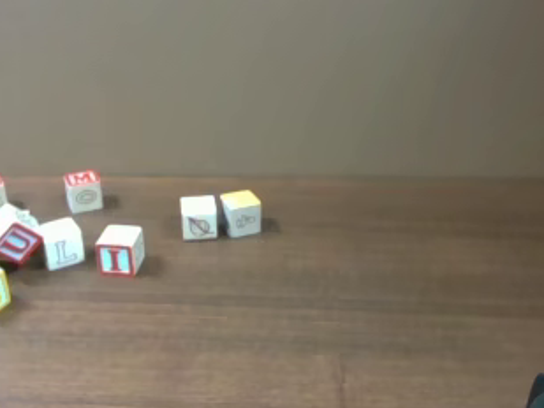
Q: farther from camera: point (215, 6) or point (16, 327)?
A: point (215, 6)
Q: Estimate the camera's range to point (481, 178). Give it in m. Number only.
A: 0.647
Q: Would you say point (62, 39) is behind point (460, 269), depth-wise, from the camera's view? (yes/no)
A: Yes
